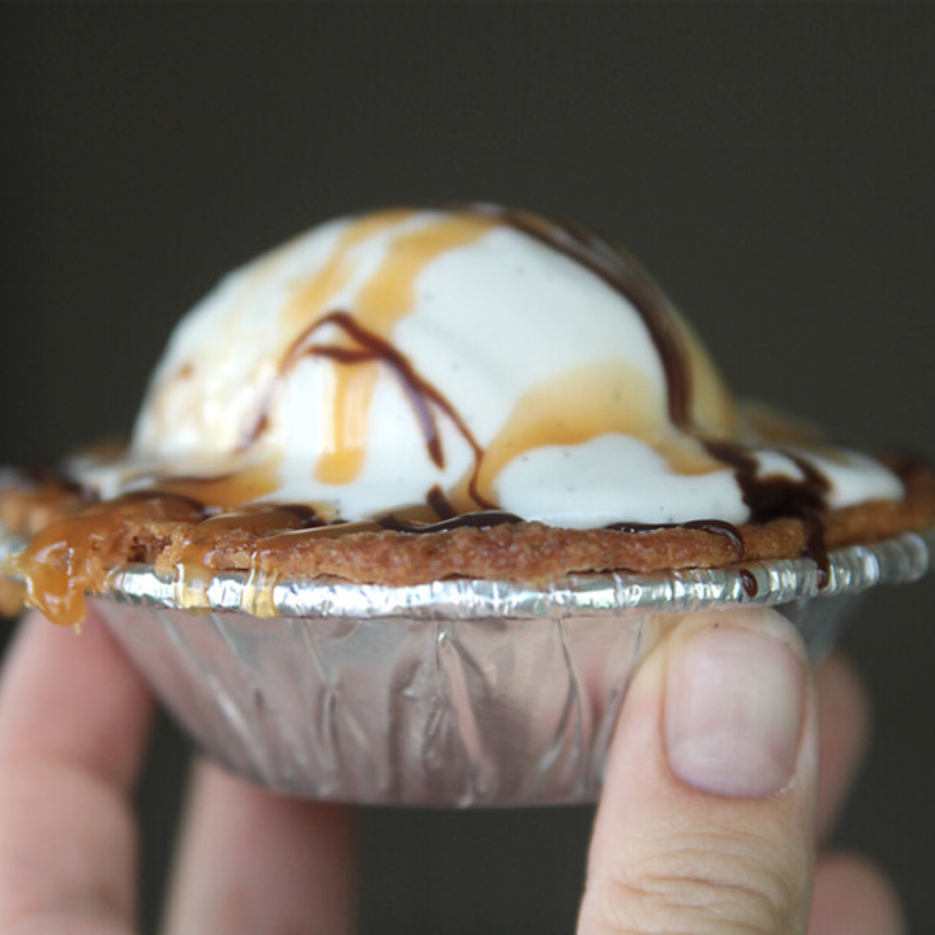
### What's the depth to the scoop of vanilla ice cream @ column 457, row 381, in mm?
152 mm

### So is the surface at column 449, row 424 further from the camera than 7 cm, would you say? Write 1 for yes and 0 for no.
1

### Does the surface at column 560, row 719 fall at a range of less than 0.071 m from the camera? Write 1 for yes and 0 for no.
0

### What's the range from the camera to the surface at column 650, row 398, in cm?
15.6 cm

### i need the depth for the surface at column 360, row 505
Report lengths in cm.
14.6 cm

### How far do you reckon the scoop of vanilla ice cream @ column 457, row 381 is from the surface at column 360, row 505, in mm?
15 mm

